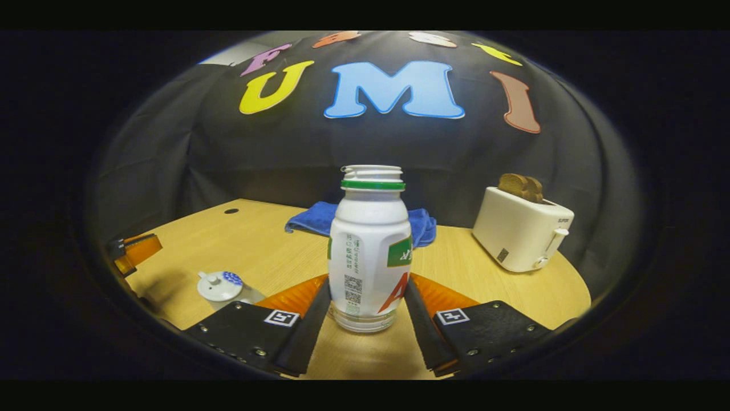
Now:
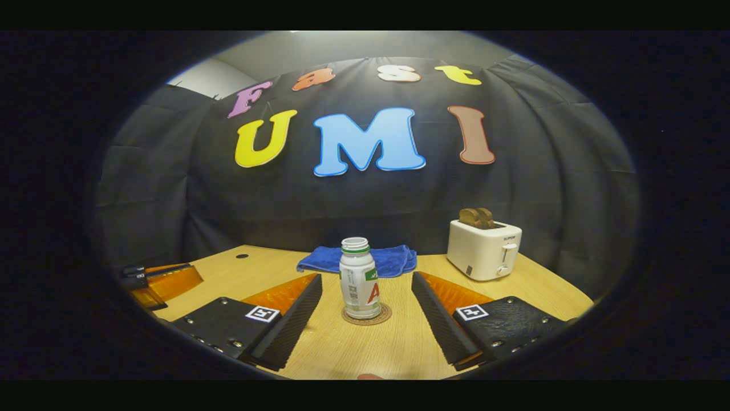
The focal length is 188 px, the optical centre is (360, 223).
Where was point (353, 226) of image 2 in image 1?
hidden
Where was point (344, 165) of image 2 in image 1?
[362, 107]
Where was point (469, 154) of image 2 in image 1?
[514, 118]
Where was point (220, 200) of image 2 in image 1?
[219, 150]
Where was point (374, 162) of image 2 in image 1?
[400, 106]
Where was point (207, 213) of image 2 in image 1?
[204, 164]
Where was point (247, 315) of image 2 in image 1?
on the gripper
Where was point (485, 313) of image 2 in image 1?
on the gripper
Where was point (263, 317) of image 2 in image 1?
on the gripper
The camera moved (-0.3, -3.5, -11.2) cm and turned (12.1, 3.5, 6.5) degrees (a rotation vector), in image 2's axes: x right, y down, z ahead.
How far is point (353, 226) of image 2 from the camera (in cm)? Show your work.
Match in image 1: hidden, so can't triangulate
Depth by eye ≈ 62.2 cm
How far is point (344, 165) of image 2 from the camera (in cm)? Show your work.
Match in image 1: (362, 107)
Lens distortion: too large to triangulate
Depth by eye ≈ 57.7 cm
